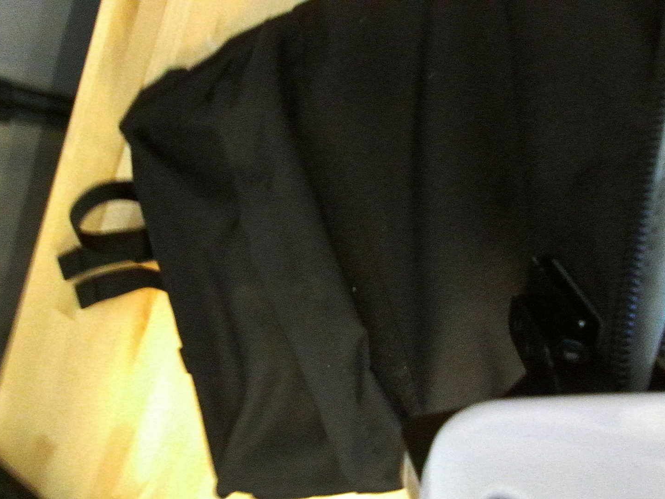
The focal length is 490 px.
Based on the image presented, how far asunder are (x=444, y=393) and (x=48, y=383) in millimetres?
449

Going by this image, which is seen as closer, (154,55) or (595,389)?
(595,389)

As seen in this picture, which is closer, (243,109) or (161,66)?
(243,109)

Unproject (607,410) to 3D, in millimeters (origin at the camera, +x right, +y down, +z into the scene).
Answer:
(44, 26, 75)

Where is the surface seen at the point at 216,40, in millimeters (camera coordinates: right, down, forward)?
(-94, -171, 408)

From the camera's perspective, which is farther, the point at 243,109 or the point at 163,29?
the point at 163,29

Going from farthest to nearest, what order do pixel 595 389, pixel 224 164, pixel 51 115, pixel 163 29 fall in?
pixel 51 115, pixel 163 29, pixel 224 164, pixel 595 389

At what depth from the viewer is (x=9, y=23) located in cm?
54.9

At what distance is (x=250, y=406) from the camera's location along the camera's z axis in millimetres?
293

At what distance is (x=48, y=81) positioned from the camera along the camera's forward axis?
60.5cm

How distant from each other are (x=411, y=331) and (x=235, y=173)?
0.126 metres

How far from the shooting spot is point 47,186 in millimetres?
641

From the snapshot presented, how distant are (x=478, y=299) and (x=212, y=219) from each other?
16.1 centimetres

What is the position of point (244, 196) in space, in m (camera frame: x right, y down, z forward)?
(-0.047, -0.028, 0.265)

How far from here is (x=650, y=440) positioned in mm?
70

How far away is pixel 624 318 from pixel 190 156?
0.260 m

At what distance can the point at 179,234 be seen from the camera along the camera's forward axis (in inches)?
12.47

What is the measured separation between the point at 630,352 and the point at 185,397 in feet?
1.355

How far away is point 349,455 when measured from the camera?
269 millimetres

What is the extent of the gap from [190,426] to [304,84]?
1.107 ft

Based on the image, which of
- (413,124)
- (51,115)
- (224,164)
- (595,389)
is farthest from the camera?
(51,115)

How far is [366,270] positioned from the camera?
25.6cm

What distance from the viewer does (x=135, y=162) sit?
1.083 feet
